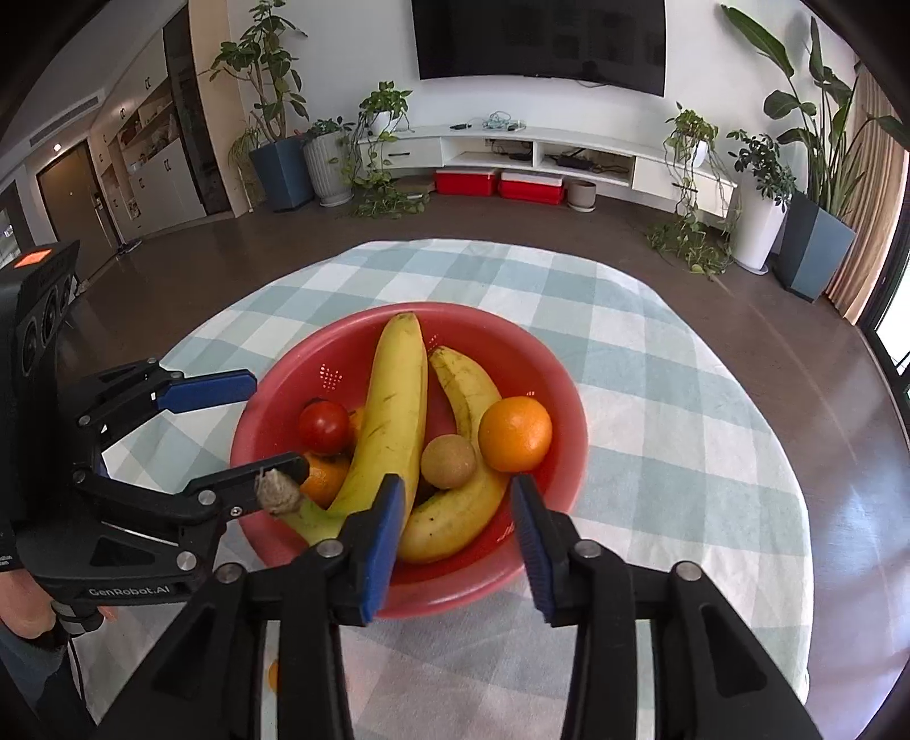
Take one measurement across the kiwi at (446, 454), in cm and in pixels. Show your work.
Actual span ~ 2.6 cm
Edges: (442, 435), (453, 488)
Span in the image = sqrt((453 - 442)**2 + (488 - 435)**2) = 54 px
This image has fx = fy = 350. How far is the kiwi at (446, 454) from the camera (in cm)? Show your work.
Depth = focal length * actual span / span in the image = 350 * 2.6 / 54 = 16.9 cm
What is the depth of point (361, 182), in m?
1.701
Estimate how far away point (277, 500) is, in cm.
8.9
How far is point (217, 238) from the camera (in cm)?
192.5
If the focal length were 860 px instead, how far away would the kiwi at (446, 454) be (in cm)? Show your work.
Depth = focal length * actual span / span in the image = 860 * 2.6 / 54 = 41.4 cm
